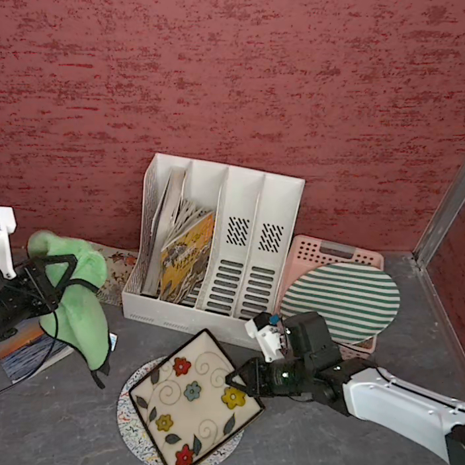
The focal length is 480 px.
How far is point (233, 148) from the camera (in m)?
1.035
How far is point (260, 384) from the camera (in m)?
0.793
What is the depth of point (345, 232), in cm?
122.9
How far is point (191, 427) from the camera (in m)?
0.894
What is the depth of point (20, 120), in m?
0.985
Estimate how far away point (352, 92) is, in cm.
93.8
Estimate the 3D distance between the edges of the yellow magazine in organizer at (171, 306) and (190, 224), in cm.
21.3
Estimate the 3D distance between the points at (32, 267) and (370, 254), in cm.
85.1
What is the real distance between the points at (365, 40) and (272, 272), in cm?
52.2
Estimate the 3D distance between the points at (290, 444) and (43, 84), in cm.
83.9
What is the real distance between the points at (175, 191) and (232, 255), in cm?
27.7
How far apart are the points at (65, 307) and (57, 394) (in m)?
0.396
